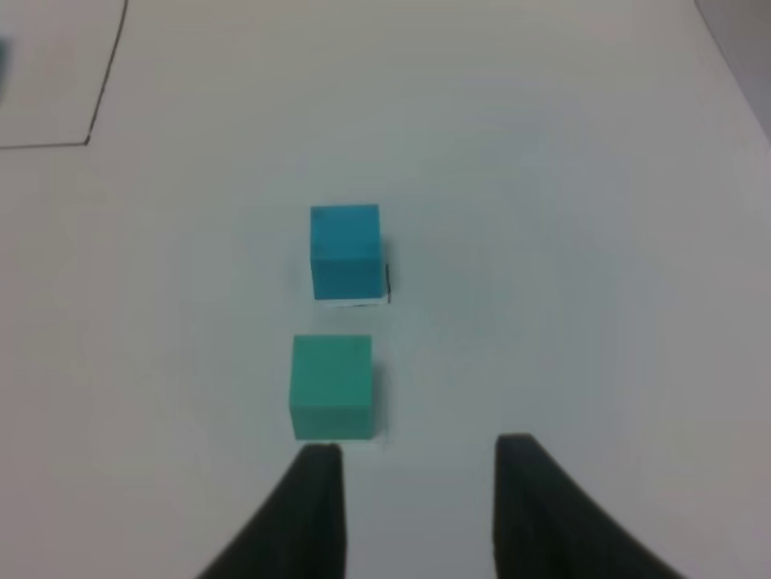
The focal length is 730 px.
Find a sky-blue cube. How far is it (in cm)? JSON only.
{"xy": [346, 250], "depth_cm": 41.0}
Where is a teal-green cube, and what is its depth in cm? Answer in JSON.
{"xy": [331, 386], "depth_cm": 36.1}
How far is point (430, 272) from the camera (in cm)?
45.6
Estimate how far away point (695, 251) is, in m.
0.472
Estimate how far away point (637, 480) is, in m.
0.376
